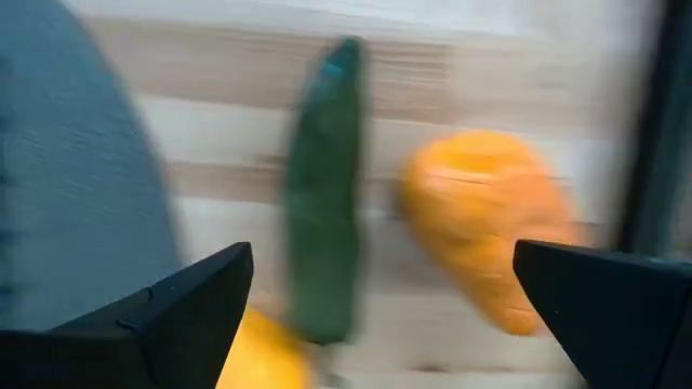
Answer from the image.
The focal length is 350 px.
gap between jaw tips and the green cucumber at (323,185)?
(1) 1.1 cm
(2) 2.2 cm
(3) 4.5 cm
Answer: (3)
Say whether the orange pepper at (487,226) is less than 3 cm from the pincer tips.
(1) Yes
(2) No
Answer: (2)
